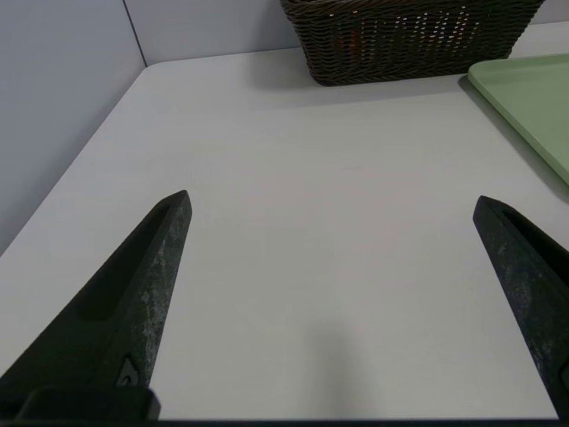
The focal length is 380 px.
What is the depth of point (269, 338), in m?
0.212
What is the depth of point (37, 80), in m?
0.361
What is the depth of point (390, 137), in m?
0.360
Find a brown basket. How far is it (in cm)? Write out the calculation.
Position in the image: (372, 40)
Endpoints: (301, 42), (514, 42)
Size in pixels = 514 - 301 = 213 px
True size ≈ 24.0 cm
Distance from the camera = focal length × true size / size in pixels = 380 × 24.0 / 213 = 42.8 cm
